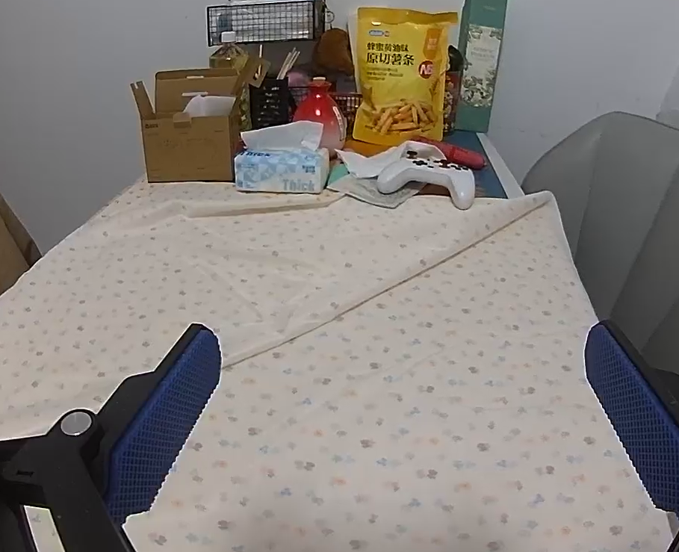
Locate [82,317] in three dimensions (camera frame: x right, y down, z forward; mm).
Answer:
(-282, 56, 448)

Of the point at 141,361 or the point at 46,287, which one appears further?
the point at 46,287

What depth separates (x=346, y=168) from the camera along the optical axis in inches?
30.62

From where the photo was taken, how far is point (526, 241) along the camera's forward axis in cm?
59.3

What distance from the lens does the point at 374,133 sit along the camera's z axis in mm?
911

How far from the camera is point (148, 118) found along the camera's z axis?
2.318ft

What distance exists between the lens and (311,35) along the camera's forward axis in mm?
902

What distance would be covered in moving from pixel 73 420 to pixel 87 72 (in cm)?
142.1

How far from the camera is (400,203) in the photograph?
678 mm

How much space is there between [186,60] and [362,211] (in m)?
0.780

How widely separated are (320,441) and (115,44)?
4.060ft

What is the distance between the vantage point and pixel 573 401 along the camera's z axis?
359 millimetres

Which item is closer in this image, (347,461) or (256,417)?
(347,461)

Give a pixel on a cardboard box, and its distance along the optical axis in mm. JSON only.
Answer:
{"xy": [188, 135], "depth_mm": 701}

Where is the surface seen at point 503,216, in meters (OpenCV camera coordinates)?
(0.226, -0.079, 0.606)

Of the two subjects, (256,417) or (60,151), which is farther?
(60,151)

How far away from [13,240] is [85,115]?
800 millimetres

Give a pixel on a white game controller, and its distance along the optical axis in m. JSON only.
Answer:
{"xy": [429, 176], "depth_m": 0.689}

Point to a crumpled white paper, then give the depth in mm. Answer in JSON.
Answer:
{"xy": [360, 165], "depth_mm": 761}

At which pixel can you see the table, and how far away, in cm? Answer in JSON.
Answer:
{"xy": [401, 467], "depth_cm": 32.1}

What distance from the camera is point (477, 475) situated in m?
0.310
